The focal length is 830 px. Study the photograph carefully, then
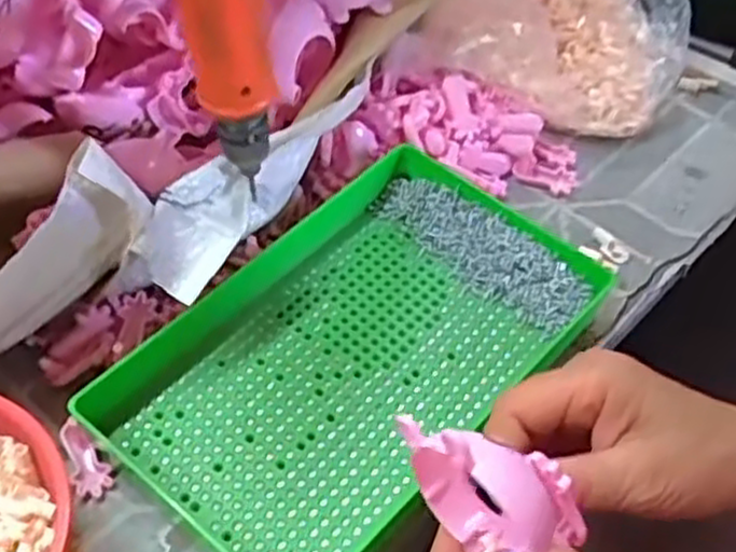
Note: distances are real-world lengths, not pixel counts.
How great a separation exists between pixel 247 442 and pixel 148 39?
0.229 meters

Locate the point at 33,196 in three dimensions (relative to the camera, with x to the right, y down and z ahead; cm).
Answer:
(-17.1, -3.9, 42.6)

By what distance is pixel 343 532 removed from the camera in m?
0.368

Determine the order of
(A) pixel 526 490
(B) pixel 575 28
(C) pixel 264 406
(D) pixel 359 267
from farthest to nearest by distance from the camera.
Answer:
(B) pixel 575 28, (D) pixel 359 267, (C) pixel 264 406, (A) pixel 526 490

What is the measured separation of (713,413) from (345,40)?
0.960ft

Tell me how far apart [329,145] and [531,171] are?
0.423ft

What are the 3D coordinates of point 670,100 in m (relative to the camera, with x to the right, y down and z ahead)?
(0.201, -0.114, 0.573)

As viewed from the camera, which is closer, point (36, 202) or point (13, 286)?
point (13, 286)

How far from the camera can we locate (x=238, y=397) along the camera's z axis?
0.408m

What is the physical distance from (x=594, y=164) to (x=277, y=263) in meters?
0.214

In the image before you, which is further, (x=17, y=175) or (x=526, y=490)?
(x=17, y=175)

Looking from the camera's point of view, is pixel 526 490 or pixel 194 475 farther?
pixel 194 475

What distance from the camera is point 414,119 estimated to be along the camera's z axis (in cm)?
50.2

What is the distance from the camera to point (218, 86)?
353 millimetres

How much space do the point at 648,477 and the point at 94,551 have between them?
243 mm

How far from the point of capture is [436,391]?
418mm

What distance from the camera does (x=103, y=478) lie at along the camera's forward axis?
15.17 inches

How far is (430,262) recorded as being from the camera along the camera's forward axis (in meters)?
0.466

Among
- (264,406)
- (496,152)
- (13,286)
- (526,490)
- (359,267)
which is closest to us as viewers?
(526,490)

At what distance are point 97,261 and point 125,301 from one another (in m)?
0.041

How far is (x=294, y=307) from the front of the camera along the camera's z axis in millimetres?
445

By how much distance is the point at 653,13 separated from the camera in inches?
22.09

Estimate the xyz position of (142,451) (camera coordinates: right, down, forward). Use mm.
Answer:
(-108, 84, 387)
